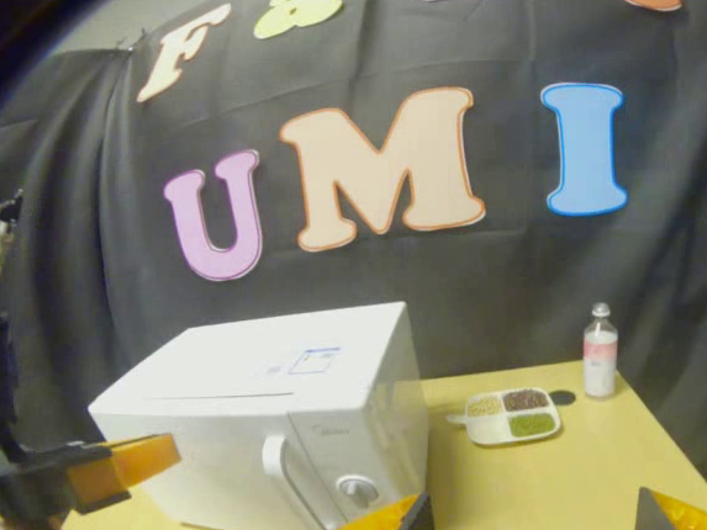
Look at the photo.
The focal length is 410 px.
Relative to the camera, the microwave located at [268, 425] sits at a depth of 35 cm.
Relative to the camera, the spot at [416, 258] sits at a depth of 74 cm.
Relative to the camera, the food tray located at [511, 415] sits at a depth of 55 cm.
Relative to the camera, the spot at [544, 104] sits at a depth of 62 cm.
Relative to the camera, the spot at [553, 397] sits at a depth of 59 cm.
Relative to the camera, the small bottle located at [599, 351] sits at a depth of 53 cm.
